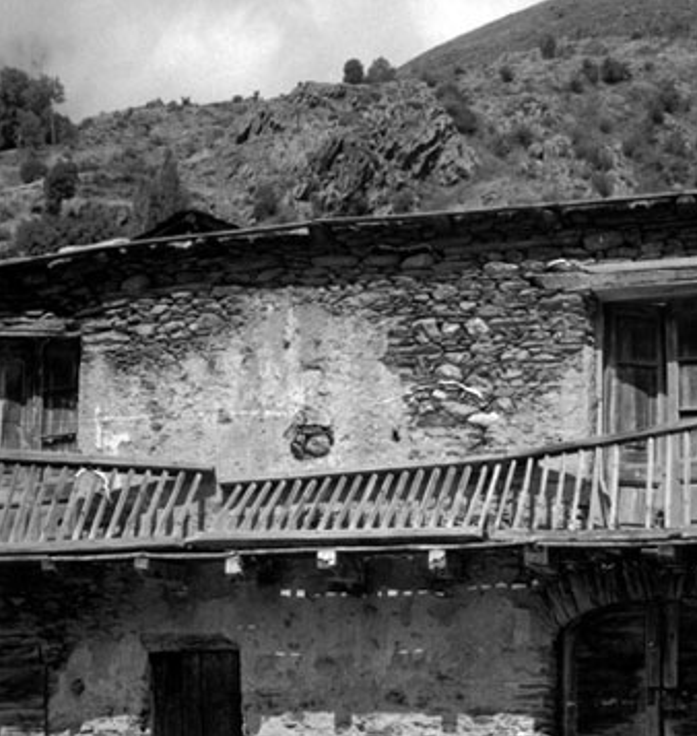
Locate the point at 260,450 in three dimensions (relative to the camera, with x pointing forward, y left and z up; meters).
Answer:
(16.55, 0.88, -0.83)

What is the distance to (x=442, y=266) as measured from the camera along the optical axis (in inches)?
643

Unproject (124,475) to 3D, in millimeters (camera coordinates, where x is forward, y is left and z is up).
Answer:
(16380, 2213, -1063)

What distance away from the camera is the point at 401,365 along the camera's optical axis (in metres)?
16.2

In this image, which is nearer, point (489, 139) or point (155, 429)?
point (155, 429)

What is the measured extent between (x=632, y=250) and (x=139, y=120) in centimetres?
4939

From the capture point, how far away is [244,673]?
15.3 m

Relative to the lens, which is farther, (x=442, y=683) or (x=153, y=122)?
(x=153, y=122)

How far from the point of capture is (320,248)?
16686 millimetres

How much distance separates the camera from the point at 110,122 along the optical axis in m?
63.5

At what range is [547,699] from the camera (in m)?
14.4

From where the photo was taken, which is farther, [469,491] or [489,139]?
[489,139]

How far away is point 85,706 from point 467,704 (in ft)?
12.4

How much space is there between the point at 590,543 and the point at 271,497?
317 cm

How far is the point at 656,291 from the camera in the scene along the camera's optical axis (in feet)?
51.5

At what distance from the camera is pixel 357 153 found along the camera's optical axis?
4937cm

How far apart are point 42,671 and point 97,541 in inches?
66.7

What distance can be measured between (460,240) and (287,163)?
3584 centimetres

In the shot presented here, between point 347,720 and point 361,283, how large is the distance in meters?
4.39

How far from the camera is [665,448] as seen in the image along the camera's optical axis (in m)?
14.9

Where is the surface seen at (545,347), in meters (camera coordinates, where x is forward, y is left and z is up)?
(15.85, -1.89, 0.20)
